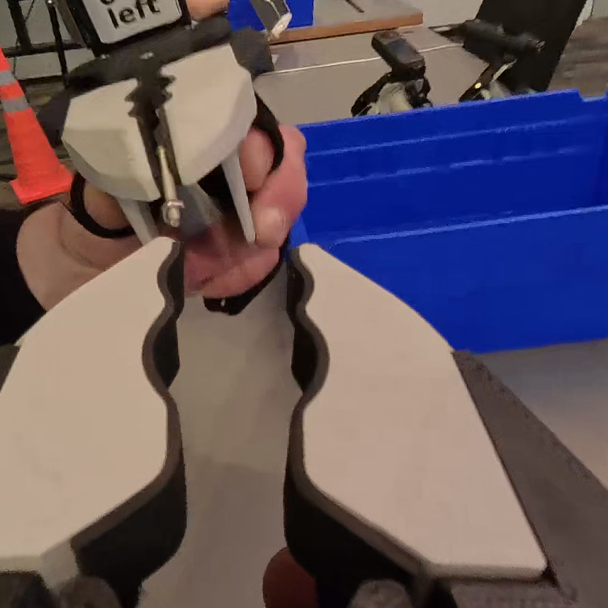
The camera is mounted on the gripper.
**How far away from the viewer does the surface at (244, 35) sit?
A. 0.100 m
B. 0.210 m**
B

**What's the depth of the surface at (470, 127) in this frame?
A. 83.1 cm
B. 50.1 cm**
B

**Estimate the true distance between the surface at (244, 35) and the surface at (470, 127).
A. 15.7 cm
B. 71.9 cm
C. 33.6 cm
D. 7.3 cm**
C

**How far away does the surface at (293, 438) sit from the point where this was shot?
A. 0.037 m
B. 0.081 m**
B

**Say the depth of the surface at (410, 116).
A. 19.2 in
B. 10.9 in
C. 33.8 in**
A

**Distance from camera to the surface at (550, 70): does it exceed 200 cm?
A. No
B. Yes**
A

